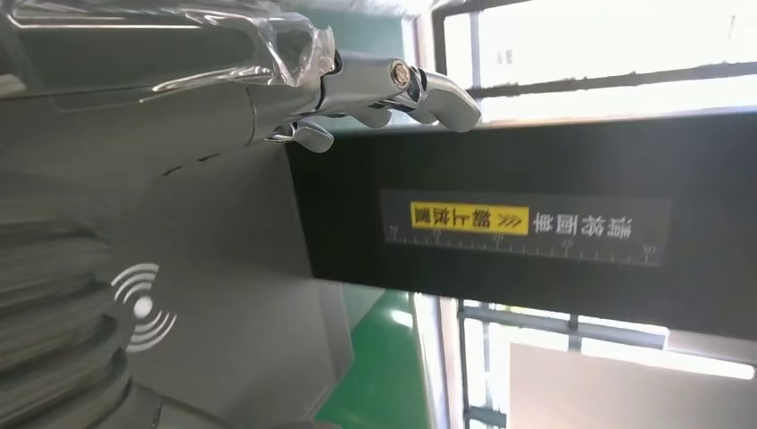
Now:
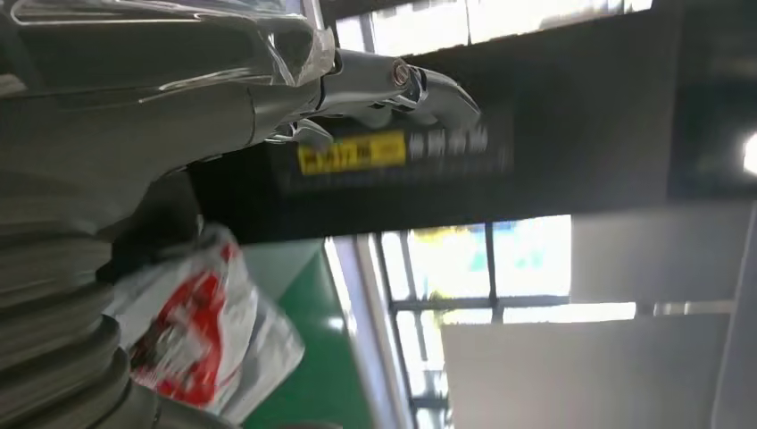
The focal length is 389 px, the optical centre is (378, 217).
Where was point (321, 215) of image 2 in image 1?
[423, 272]
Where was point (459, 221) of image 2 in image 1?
[577, 309]
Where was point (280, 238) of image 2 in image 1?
[377, 284]
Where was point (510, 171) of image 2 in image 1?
[652, 270]
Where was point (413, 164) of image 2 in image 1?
[534, 242]
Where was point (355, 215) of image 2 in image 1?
[460, 279]
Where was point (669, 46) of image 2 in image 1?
out of view
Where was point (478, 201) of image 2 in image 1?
[605, 294]
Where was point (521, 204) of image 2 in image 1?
[660, 308]
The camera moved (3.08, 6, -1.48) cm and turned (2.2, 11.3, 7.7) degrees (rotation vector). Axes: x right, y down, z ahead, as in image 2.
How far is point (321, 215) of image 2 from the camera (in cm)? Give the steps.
In image 1: (423, 272)
Lens distortion: small
Without the rotation = (423, 272) rotated by (-2.2, -11.3, -7.7) degrees = (354, 286)
Shift in y = 286 - 215 = 71 px
Pixels from centre = 286 - 217 = 69 px
Depth = (focal length · move down - pixels from centre · move ahead) / shift = (389 · 6 - 69 · (-1.48)) / 71 = (2334 - (-102.12)) / 71 = 2436.12 / 71 = 34.3 cm
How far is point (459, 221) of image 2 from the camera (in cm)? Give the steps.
In image 1: (577, 309)
Lens distortion: small
Without the rotation = (577, 309) rotated by (-2.2, -11.3, -7.7) degrees = (500, 296)
Shift in y = 296 - 221 = 75 px
Pixels from centre = 296 - 217 = 79 px
Depth = (focal length · move down - pixels from centre · move ahead) / shift = (389 · 6 - 79 · (-1.48)) / 75 = (2334 - (-116.92)) / 75 = 2450.92 / 75 = 32.7 cm
